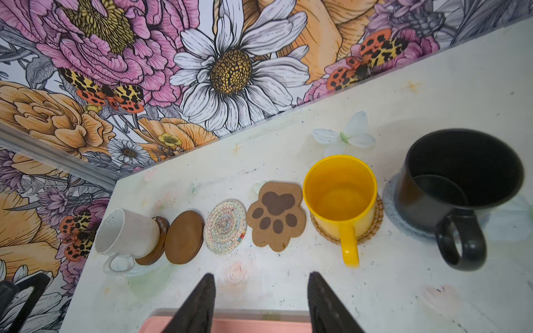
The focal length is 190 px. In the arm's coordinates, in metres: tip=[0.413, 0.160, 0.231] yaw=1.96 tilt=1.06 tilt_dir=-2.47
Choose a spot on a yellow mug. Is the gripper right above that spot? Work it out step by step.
Yellow mug: pixel (339, 183)
Going straight down, the gripper lands at: (328, 288)
Offset right in the image ≈ 0.047 m
Offset up in the image ≈ 0.128 m
Image right, in the arm's axes = (cos(yaw), sin(yaw)) = (cos(1.96), sin(1.96)) = (-0.379, 0.925)
Image up, in the arm's axes = (-sin(yaw), cos(yaw)) = (-0.925, -0.379)
Move = offset right × image right + offset up × image up = 0.047 × (-0.379, 0.925) + 0.128 × (-0.925, -0.379) = (-0.136, -0.005) m
Goal = tip + move = (0.413, 0.160) + (-0.136, -0.005) = (0.277, 0.155) m
Distance to move = √((-0.136)² + (-0.005)²) = 0.136 m
Lined up (within 0.02 m)? 0.136 ≥ 0.02, so no
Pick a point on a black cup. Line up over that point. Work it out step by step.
Black cup: pixel (463, 171)
Going straight down, the gripper lands at: (328, 288)
Offset right in the image ≈ 0.180 m
Offset up in the image ≈ 0.108 m
Image right, in the arm's axes = (cos(yaw), sin(yaw)) = (cos(1.96), sin(1.96)) = (-0.379, 0.925)
Image up, in the arm's axes = (-sin(yaw), cos(yaw)) = (-0.925, -0.379)
Move = offset right × image right + offset up × image up = 0.180 × (-0.379, 0.925) + 0.108 × (-0.925, -0.379) = (-0.168, 0.126) m
Goal = tip + move = (0.413, 0.160) + (-0.168, 0.126) = (0.245, 0.286) m
Distance to move = √((-0.168)² + 0.126²) = 0.210 m
Lined up before the move (within 0.02 m)? 0.210 ≥ 0.02, so no
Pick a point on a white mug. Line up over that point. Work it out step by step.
White mug: pixel (126, 238)
Going straight down, the gripper lands at: (328, 288)
Offset right in the image ≈ -0.362 m
Offset up in the image ≈ 0.087 m
Image right, in the arm's axes = (cos(yaw), sin(yaw)) = (cos(1.96), sin(1.96)) = (-0.379, 0.925)
Image up, in the arm's axes = (-sin(yaw), cos(yaw)) = (-0.925, -0.379)
Move = offset right × image right + offset up × image up = -0.362 × (-0.379, 0.925) + 0.087 × (-0.925, -0.379) = (0.057, -0.368) m
Goal = tip + move = (0.413, 0.160) + (0.057, -0.368) = (0.470, -0.208) m
Distance to move = √(0.057² + (-0.368)²) = 0.372 m
Lined up before the move (within 0.02 m)? 0.372 ≥ 0.02, so no
